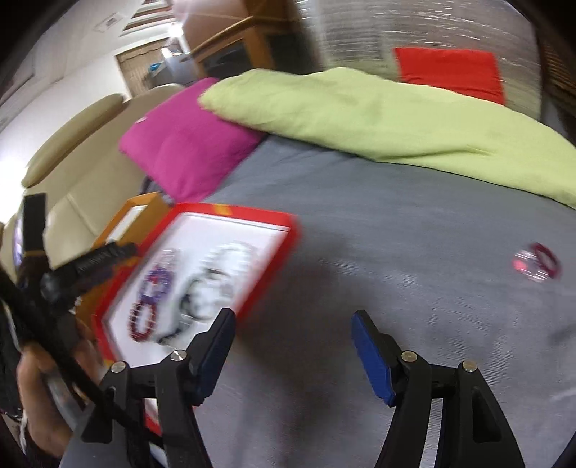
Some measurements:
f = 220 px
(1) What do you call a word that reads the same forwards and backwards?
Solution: It is called a palindrome, such as "level".
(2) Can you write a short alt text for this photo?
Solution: A gripper reaches over a bed with a dark grey cover, where an open box holds several small coiled bands.
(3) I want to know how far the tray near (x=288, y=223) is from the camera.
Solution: About 9.2 inches.
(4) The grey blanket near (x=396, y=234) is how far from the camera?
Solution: About 8.7 inches.
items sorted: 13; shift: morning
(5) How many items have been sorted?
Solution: 13 items
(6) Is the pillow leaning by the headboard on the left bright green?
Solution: No, it's magenta pink.
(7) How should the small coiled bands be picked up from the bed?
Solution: Close the gripper gently around them and lift slowly, since they are small and soft.
